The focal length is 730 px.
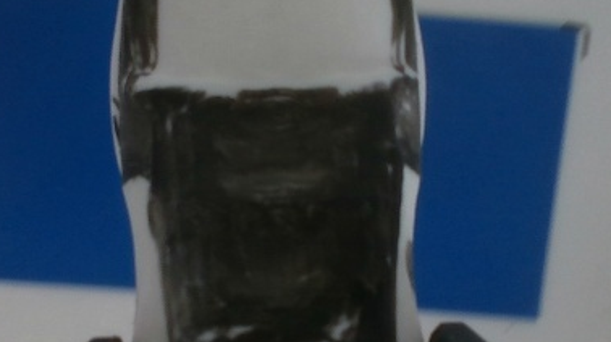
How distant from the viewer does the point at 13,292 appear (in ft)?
0.785

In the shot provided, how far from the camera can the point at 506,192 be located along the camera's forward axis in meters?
0.250

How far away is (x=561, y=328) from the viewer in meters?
0.254

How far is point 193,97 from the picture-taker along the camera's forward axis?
101 mm

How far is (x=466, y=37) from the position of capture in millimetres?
246

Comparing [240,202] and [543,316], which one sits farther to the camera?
[543,316]

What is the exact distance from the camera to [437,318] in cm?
25.2

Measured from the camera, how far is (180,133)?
10.0cm

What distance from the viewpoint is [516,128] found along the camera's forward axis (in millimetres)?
248

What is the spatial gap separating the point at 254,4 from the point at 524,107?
16.6cm

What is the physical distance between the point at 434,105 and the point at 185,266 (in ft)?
0.544

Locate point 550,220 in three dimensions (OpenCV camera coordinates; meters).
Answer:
(0.083, 0.017, 0.251)

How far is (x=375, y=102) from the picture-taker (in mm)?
104

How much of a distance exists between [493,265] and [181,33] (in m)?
0.177

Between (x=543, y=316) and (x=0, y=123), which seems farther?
(x=543, y=316)

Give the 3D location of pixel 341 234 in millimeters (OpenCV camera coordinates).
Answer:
(5, 9, 97)

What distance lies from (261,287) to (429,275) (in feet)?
0.541

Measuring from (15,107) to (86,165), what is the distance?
0.095ft

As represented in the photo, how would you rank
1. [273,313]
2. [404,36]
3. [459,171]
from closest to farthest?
[273,313]
[404,36]
[459,171]

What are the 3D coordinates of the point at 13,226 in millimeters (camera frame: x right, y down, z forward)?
(-96, 18, 237)

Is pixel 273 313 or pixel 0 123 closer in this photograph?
pixel 273 313

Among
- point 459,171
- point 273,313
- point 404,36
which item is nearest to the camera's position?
point 273,313

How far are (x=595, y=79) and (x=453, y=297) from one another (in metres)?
0.087
